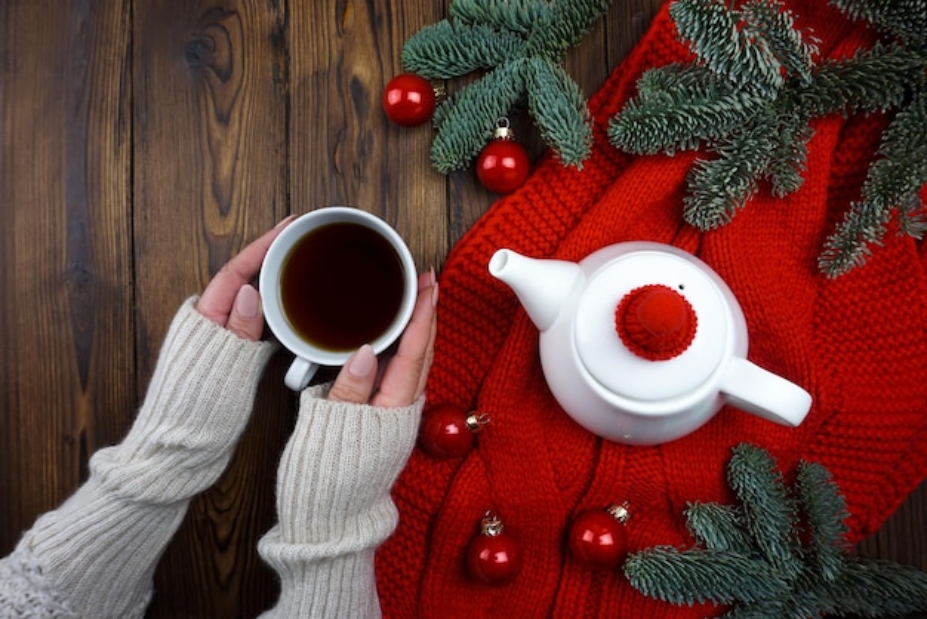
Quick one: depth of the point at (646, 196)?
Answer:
65.5 cm.
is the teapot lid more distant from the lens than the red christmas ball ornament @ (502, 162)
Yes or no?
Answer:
No.
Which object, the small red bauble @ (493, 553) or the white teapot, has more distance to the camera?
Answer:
The small red bauble.
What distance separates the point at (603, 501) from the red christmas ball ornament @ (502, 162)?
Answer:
23.3 cm.
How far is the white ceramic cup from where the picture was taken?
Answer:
63.7 cm.
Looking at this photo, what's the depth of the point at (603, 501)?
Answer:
67.0 cm.
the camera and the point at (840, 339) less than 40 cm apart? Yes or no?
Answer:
No.
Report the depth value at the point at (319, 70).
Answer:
69.1 cm.
